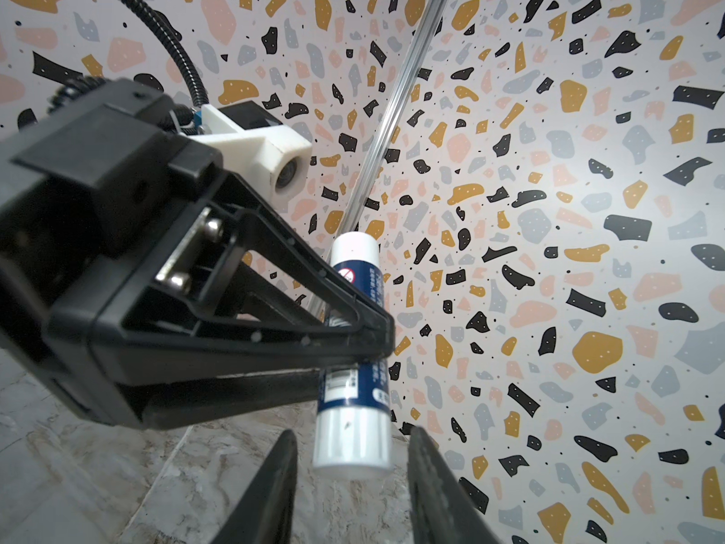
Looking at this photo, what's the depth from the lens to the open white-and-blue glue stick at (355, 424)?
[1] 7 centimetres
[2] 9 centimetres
2
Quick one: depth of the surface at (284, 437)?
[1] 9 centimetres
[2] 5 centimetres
1
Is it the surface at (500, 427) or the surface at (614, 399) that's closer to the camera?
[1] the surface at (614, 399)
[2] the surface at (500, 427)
1
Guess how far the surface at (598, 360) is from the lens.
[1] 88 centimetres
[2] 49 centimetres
2
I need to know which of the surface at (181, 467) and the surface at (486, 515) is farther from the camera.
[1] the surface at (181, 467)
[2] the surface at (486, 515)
2
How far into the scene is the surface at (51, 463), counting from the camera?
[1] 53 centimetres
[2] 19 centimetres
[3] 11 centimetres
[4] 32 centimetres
4
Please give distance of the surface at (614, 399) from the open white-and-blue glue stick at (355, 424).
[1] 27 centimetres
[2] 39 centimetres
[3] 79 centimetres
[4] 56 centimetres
4
